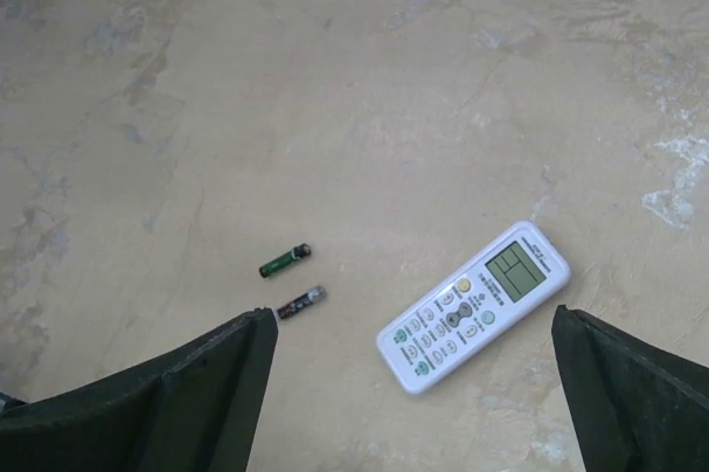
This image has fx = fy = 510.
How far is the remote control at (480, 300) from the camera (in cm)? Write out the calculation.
Actual size ≈ 13.0 cm
Endpoints: (390, 370), (551, 246)
Apparent size = √((551 − 390)² + (370 − 246)²) = 203 px
Distance from the camera = focal length × actual size / apparent size = 510 × 13.0 / 203 = 32.7 cm
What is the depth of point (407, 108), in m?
0.39
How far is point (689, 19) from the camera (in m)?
0.33
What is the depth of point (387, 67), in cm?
39.8
